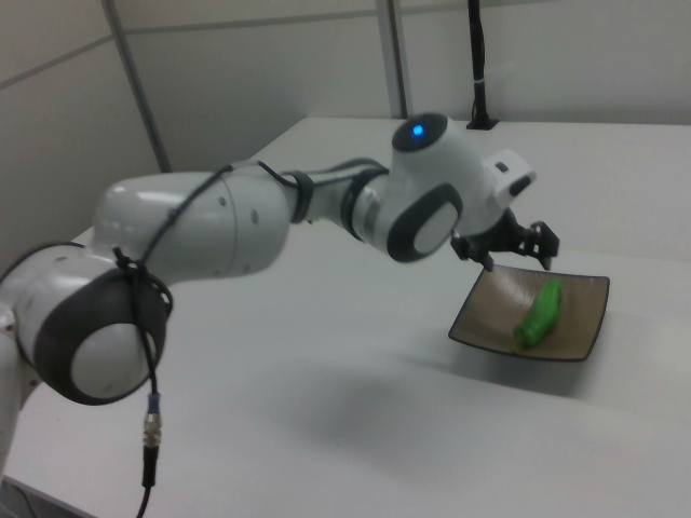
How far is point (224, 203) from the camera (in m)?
0.62
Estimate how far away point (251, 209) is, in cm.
62.8
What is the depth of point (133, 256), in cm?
58.0
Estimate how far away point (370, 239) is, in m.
0.81
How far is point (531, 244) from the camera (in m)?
0.94
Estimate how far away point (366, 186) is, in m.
0.81
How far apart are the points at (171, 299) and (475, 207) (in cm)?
41.4
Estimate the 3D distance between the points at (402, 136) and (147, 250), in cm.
33.6
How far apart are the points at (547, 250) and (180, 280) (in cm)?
53.5
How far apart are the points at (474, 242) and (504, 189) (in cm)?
9.7
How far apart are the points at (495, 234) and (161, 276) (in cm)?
47.2
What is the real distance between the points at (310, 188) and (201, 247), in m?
0.23
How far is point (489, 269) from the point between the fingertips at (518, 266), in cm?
4.5
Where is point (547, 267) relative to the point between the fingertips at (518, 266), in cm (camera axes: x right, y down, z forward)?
3.3, 0.1, -3.9
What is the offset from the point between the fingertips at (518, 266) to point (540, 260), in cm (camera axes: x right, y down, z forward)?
1.7, -0.8, -5.6
